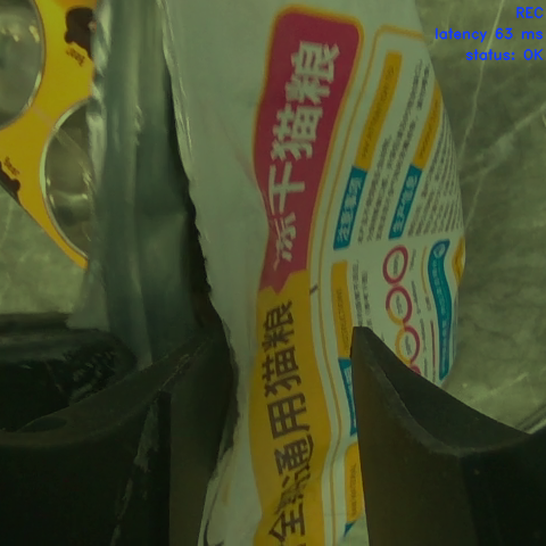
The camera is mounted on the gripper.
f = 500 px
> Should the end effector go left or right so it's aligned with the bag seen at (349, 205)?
right
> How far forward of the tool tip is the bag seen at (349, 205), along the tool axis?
5.9 centimetres
